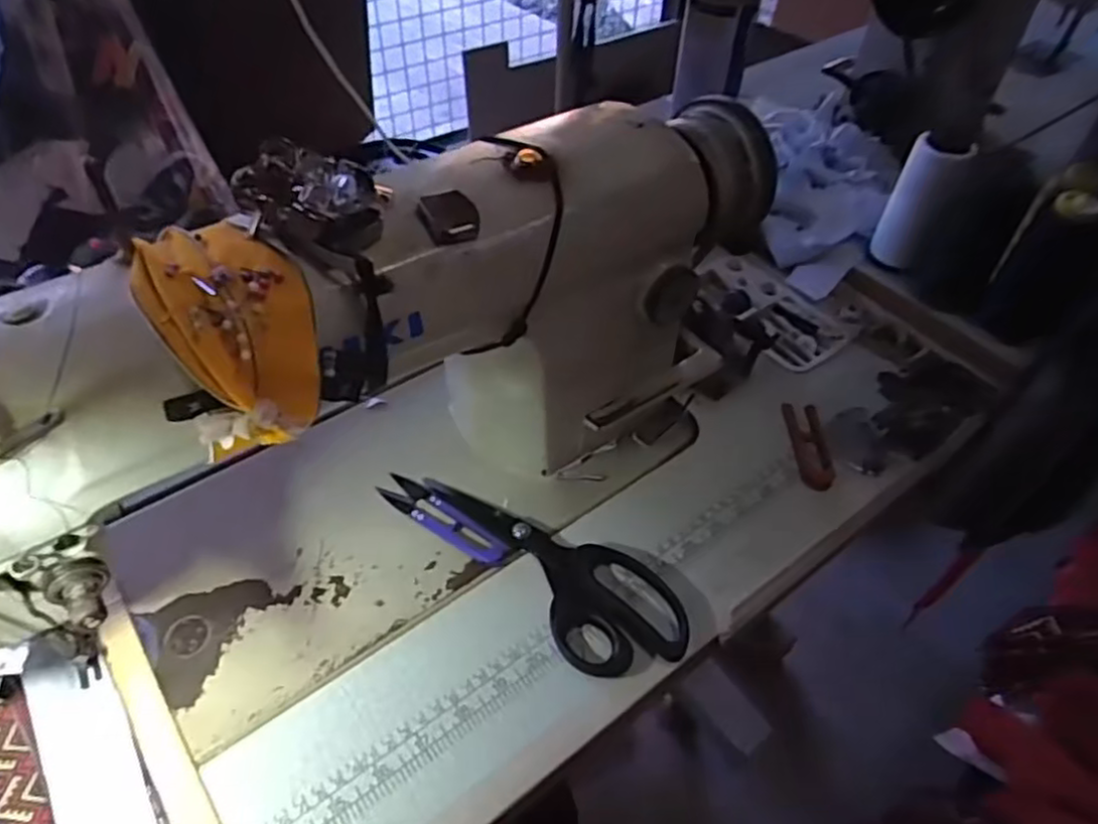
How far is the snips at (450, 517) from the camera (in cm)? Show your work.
Opposite edges: (392, 478), (508, 558)
True span ≈ 9.4 cm
Span in pixels = √((508 − 392)² + (558 − 478)²) = 141 px
Focal length ≈ 710 px
Distance = focal length × true span / span in pixels = 710 × 9.4 / 141 = 47.3 cm
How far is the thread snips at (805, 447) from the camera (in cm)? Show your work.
Opposite edges: (791, 403), (816, 491)
True span ≈ 6.7 cm
Span in pixels = √((816 − 791)² + (491 − 403)²) = 91 px
Distance = focal length × true span / span in pixels = 710 × 6.7 / 91 = 52.3 cm
